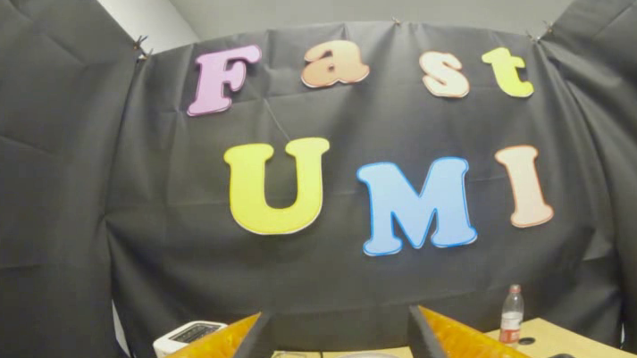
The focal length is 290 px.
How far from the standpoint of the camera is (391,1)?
7.131 ft

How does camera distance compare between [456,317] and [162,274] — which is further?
[162,274]

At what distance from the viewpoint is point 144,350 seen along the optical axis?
76.0cm

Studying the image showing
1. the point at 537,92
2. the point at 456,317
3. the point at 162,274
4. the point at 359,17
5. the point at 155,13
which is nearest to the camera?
the point at 456,317

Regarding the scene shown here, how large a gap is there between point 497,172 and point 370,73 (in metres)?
0.661

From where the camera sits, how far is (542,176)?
86.3 centimetres

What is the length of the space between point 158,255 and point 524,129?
1532 mm

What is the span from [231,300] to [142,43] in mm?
1660

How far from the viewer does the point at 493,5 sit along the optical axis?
6.263 feet

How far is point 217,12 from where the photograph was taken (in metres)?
2.395

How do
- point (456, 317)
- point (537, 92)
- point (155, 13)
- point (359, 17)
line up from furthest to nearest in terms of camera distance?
point (359, 17) → point (155, 13) → point (537, 92) → point (456, 317)

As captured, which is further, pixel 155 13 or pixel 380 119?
pixel 155 13

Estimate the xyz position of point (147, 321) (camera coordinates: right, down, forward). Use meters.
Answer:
(-0.649, 0.594, 0.799)

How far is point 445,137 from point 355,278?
0.649 metres

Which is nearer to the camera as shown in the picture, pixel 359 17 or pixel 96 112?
pixel 96 112

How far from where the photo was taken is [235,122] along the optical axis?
104.9cm

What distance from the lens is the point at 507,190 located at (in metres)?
0.872

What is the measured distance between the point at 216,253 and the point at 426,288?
2.334 ft

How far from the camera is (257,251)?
2.927ft

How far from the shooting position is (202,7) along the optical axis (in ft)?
7.517

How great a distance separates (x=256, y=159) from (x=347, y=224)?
1.311 ft

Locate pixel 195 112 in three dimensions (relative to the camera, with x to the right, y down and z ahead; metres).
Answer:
(-0.512, -0.317, 1.079)

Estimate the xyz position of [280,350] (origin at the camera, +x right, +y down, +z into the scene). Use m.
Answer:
(-0.136, 0.657, 0.800)
